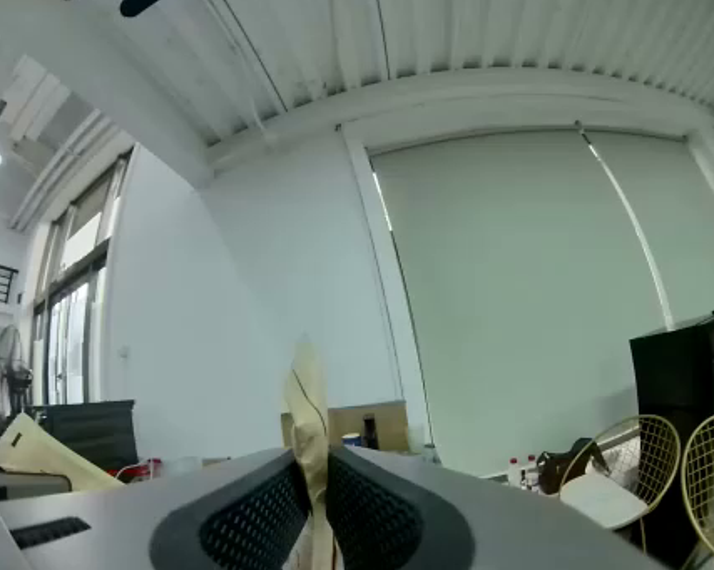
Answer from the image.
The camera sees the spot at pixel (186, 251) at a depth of 151.4 cm.
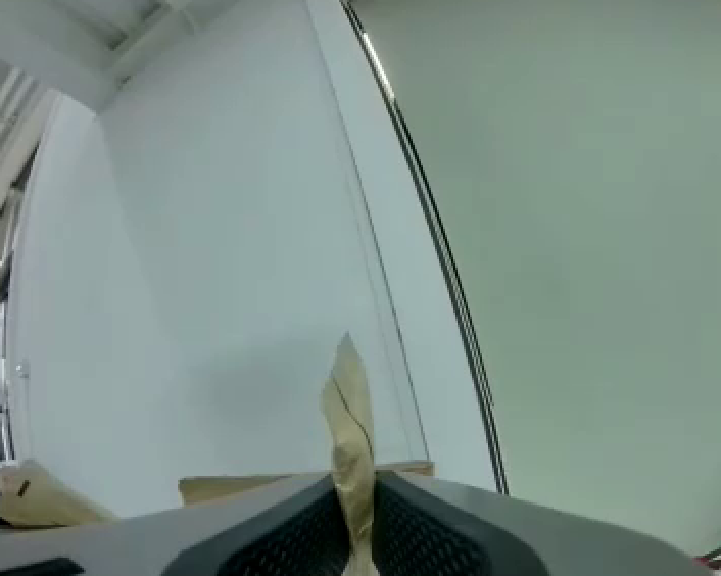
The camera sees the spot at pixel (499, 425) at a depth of 54.5 cm.
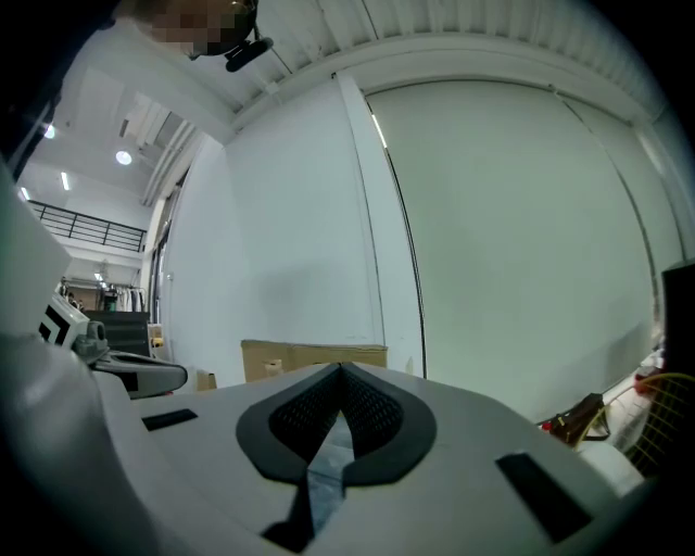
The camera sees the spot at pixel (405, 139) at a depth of 63.5 cm.
